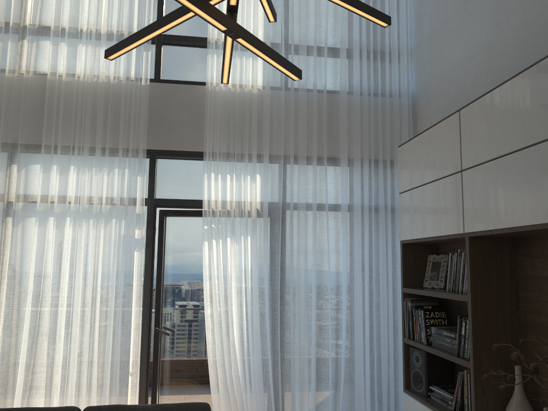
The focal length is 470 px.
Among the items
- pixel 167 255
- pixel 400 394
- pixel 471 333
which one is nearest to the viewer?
pixel 471 333

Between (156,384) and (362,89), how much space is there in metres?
3.26

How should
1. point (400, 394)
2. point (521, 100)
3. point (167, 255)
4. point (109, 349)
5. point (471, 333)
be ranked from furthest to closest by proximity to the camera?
1. point (167, 255)
2. point (400, 394)
3. point (109, 349)
4. point (471, 333)
5. point (521, 100)

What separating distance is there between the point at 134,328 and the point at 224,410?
0.96m

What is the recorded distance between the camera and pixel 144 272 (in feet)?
13.5

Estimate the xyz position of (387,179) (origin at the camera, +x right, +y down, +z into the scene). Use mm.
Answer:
(1030, -240, 4298)

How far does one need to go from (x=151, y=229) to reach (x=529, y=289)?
2.94 meters

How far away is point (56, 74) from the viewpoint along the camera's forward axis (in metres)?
4.01

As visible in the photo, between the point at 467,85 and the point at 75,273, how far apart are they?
339 cm

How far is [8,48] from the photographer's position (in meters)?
3.98

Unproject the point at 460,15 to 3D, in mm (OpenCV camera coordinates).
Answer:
(1455, -1484, 3702)

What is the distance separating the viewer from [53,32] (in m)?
4.03

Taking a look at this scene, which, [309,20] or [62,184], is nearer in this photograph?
[62,184]

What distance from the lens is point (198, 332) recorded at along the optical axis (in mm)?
4313

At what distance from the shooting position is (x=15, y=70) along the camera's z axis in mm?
3971

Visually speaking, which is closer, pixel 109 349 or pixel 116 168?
pixel 109 349

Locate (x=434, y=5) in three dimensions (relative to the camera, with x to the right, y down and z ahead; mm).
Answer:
(1401, -1751, 4147)

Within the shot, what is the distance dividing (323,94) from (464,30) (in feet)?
4.16

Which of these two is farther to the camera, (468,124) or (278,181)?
(278,181)

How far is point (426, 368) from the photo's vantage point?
352 centimetres

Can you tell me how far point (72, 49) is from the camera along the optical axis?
158 inches

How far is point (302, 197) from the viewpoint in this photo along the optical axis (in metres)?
4.14

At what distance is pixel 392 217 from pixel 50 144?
9.96ft
